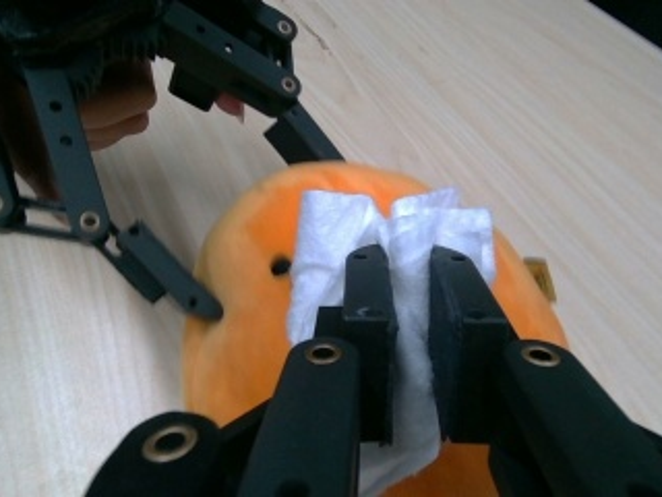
Query: Please compare the crumpled white tissue located at (336, 243) and the spot at (156, 166) and say which is nearer to the camera.
a) the spot at (156, 166)
b) the crumpled white tissue located at (336, 243)
Result: b)
Query: The plush located at (243, 311) vs the spot at (356, 369): is the first one nearer the camera?
a) No
b) Yes
Result: a)
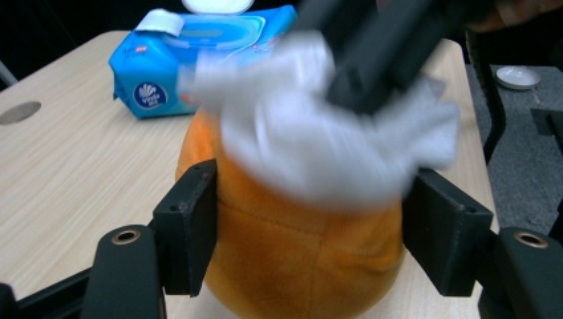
Query: Please compare the spot at (450, 263) and the spot at (499, 160) and say which is nearer to the camera.
a) the spot at (450, 263)
b) the spot at (499, 160)
Result: a)
Query: The spot at (271, 215) vs the spot at (36, 80): is the first one nearer the camera?
a) Yes
b) No
Result: a)
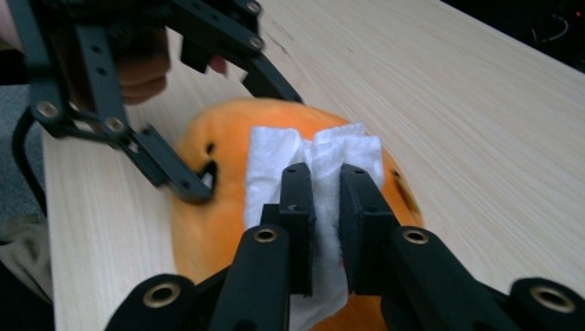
Query: Please compare the spot at (530, 275) and the white wipe located at (313, 157) and say which is nearer to the camera.
a) the spot at (530, 275)
b) the white wipe located at (313, 157)
Result: b)
Query: The spot at (402, 247) vs the spot at (348, 163): is the first one nearer the camera?
a) Yes
b) No
Result: a)
